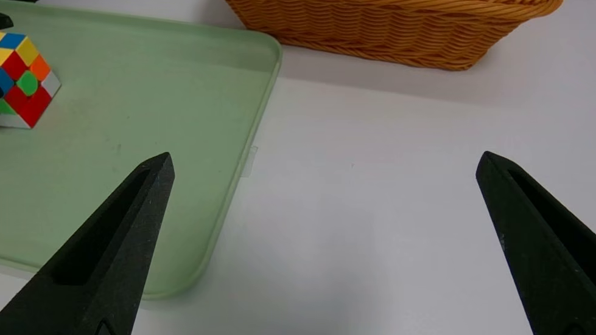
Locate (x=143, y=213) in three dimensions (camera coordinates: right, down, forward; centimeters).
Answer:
(-3.7, 1.1, 9.3)

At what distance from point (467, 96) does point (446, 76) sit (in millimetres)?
29

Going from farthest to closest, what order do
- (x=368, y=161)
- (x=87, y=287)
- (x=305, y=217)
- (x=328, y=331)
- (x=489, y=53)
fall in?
(x=489, y=53)
(x=368, y=161)
(x=305, y=217)
(x=328, y=331)
(x=87, y=287)

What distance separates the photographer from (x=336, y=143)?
323mm

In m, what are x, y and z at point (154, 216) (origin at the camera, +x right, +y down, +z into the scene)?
(-0.038, 0.013, 0.102)

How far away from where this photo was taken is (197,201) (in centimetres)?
28.9

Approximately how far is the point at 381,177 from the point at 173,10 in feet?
0.977

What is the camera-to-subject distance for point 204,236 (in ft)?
0.895

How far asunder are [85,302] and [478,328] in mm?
239

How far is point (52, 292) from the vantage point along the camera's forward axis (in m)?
0.067

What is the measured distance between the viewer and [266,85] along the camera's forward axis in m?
0.359

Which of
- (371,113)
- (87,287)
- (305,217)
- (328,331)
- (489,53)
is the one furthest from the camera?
(489,53)

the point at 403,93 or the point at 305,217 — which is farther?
the point at 403,93

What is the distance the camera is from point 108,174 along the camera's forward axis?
0.997 feet

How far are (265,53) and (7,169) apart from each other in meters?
0.240

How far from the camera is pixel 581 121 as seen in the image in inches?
13.22

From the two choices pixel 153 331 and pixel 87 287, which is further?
pixel 153 331

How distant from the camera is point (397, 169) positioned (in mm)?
307

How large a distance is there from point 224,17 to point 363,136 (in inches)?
8.32

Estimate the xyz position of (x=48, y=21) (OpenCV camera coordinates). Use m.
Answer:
(-0.265, -0.155, 0.416)

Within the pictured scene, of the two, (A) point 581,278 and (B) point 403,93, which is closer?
(A) point 581,278

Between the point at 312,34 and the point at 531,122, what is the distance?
206 mm

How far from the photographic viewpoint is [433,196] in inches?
11.57
